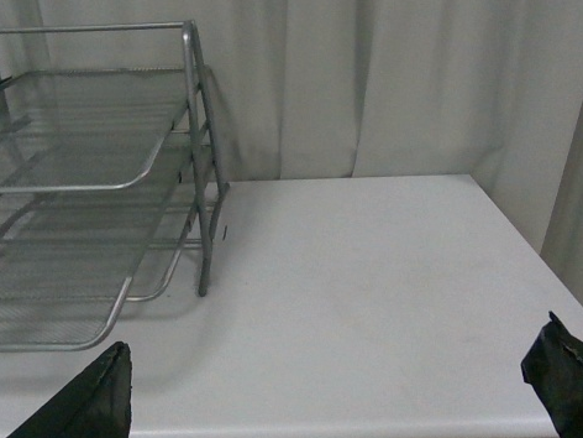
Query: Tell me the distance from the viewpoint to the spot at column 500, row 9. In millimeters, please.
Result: ~684 mm
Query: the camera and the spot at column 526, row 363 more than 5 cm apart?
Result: yep
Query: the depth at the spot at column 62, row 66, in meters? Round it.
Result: ~0.64 m
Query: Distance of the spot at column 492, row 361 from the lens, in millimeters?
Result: ~459 mm
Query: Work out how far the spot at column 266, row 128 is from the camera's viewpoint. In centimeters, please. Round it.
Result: ~76 cm
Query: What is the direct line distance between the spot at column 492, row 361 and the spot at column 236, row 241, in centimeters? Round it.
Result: ~34 cm
